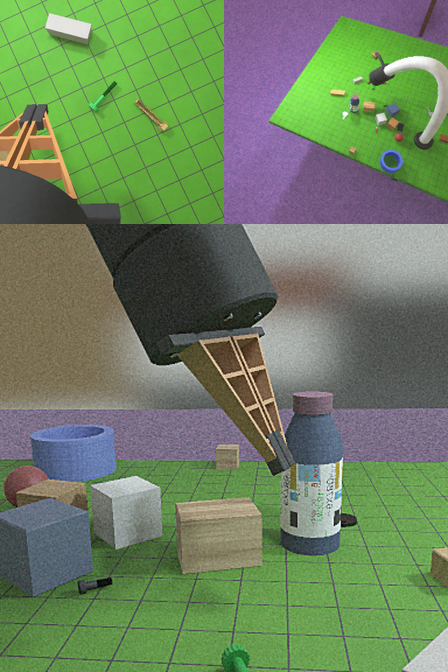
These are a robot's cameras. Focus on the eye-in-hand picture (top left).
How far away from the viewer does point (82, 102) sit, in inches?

9.6 inches.

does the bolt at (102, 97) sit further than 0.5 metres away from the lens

No.

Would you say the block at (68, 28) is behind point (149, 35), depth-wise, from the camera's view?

No.

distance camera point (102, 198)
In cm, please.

26.2 centimetres.

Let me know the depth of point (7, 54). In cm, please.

22.4 centimetres.

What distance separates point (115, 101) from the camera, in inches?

9.8 inches.

